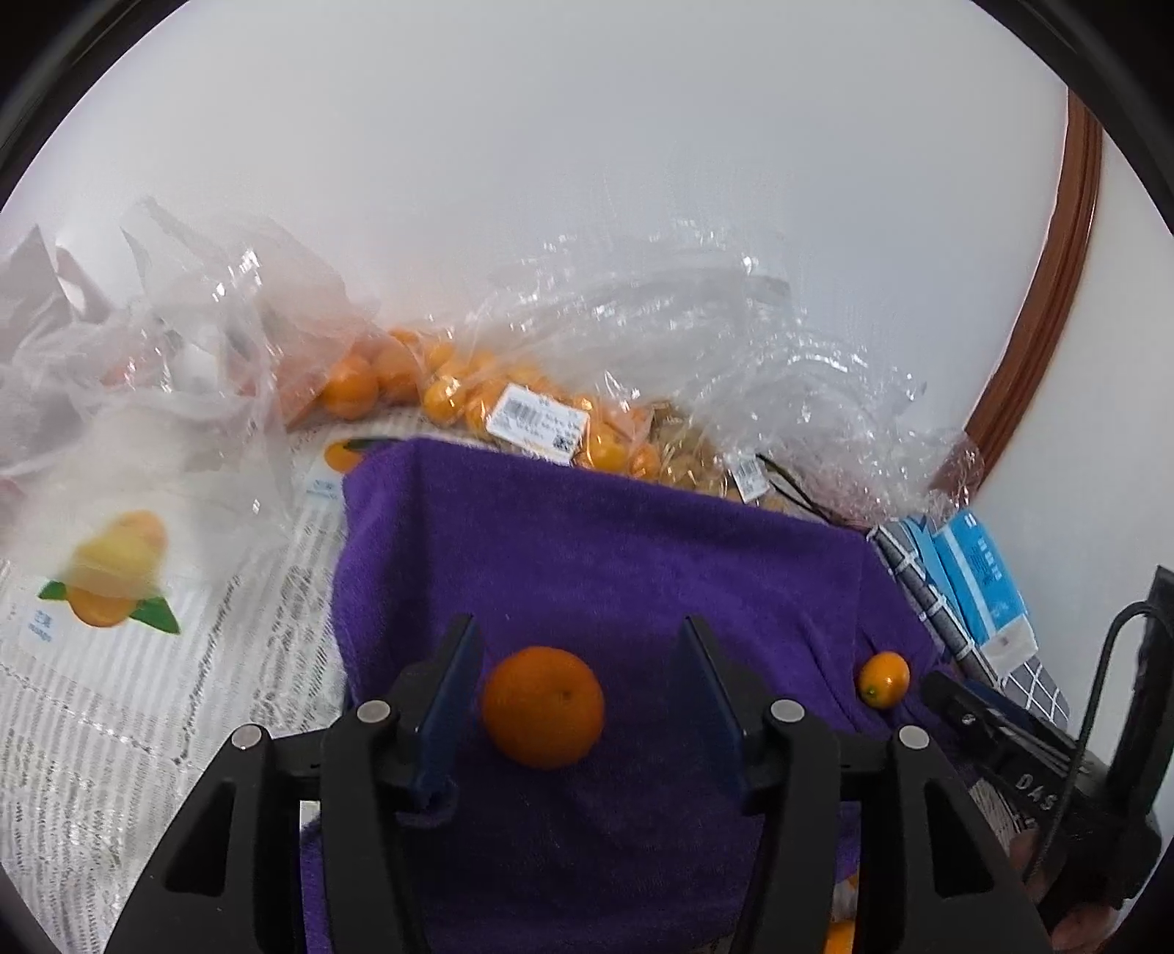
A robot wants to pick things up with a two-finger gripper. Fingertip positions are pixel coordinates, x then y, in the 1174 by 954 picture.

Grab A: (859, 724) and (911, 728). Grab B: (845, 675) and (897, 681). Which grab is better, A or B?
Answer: B

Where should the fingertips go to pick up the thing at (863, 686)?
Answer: [[853, 652], [898, 723]]

